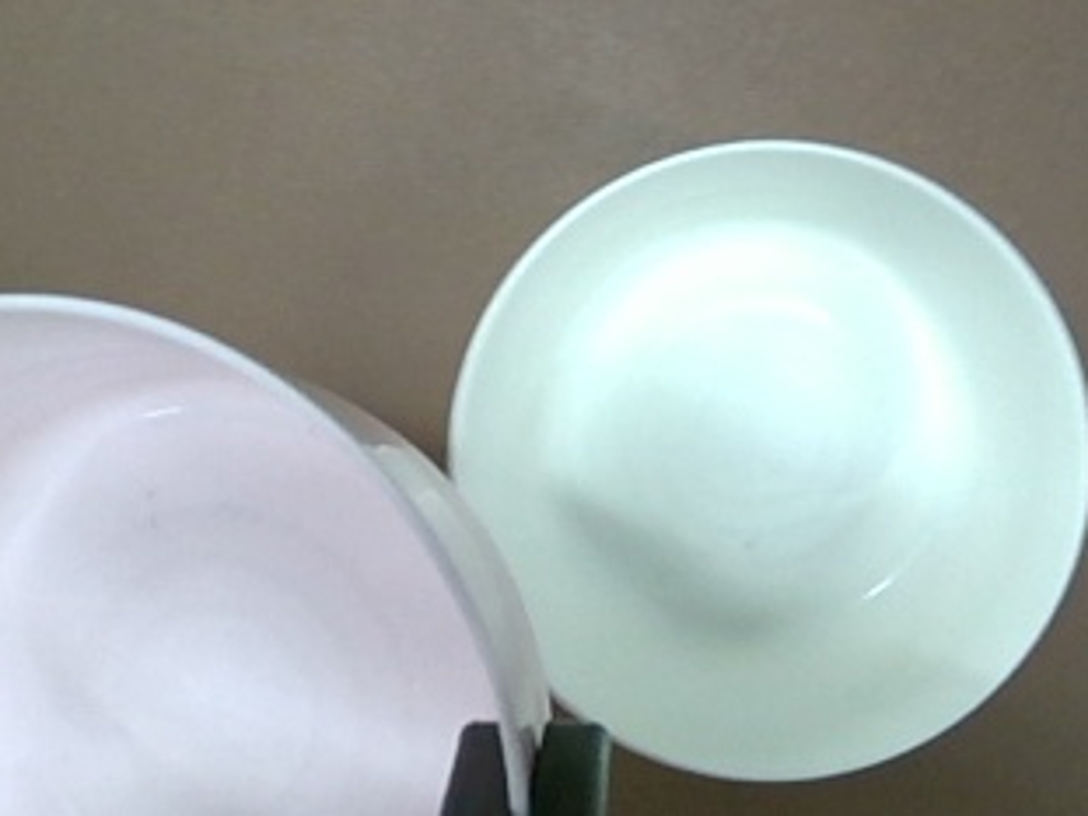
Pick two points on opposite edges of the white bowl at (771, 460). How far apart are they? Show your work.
True size ≈ 12.0 cm
Edges: (652, 167), (920, 745)
Size in pixels = √((920 − 652)² + (745 − 167)²) = 637 px
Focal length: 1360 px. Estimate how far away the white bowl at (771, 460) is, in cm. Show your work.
Distance from the camera = focal length × true size ÷ size in pixels = 1360 × 12.0 ÷ 637 = 25.6 cm
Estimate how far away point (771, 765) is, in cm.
26.0
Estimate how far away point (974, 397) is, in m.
0.270
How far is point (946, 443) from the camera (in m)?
0.275
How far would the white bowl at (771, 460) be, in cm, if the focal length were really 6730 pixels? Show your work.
Distance from the camera = focal length × true size ÷ size in pixels = 6730 × 12.0 ÷ 637 = 126.8 cm
